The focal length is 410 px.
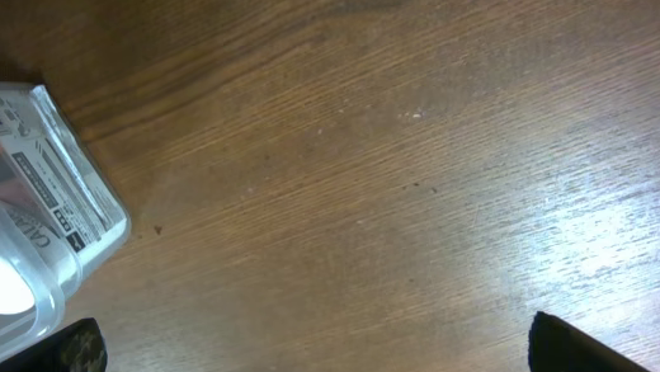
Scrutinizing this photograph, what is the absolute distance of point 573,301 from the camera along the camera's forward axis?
0.885 feet

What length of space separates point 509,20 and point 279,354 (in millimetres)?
251

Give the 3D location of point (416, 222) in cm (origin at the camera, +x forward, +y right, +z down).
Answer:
(25.7, 5.3, 2.3)

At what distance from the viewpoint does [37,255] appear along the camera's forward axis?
0.167 m

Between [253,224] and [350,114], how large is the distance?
0.091m

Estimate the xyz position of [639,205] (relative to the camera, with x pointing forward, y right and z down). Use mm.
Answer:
(252, 180, 11)

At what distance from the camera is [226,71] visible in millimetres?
235

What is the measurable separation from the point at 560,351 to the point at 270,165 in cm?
18.9

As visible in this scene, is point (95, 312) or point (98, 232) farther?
point (95, 312)

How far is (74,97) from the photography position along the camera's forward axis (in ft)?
0.786

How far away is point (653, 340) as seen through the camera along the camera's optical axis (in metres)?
0.276

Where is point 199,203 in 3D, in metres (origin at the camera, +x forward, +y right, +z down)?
(0.256, -0.083, 0.011)

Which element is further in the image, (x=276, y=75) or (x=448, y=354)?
(x=448, y=354)

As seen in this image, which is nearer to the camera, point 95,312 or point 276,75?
point 276,75

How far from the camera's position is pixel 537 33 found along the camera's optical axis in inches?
8.95

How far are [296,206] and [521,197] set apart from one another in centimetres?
13.4

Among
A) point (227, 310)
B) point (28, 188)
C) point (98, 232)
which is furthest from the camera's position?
point (227, 310)

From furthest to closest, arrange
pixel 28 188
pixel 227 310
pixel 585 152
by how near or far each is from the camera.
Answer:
pixel 227 310 > pixel 585 152 > pixel 28 188

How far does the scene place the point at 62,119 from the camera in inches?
9.41

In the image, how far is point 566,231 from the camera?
0.257m

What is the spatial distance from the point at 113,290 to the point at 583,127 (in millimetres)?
313

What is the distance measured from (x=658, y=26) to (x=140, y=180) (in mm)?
302

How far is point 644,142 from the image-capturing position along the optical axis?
0.242 metres
